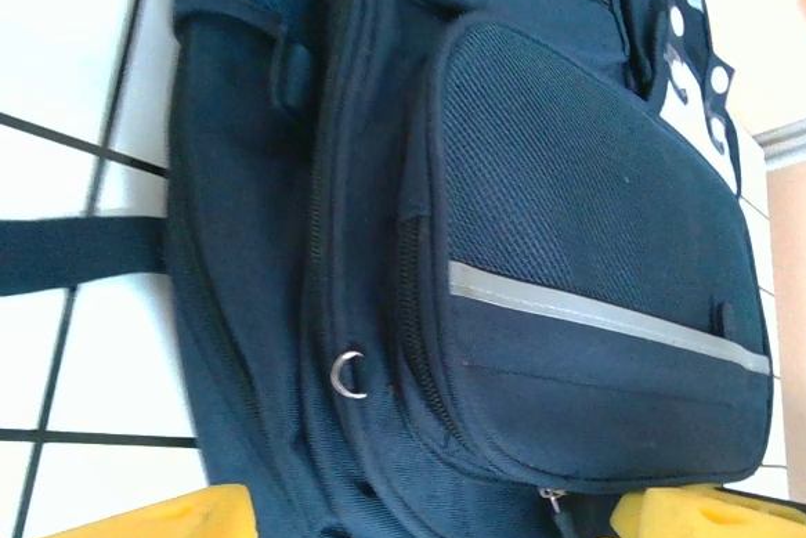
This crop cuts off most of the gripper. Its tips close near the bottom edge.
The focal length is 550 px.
* **fingertips to the bag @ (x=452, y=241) along approach axis (centimeters):** 8
* **fingertips to the strap @ (x=65, y=251) (centimeters):** 16
* **up-down alignment to the bag, tool frame (centimeters; use signs: + is down):** -2
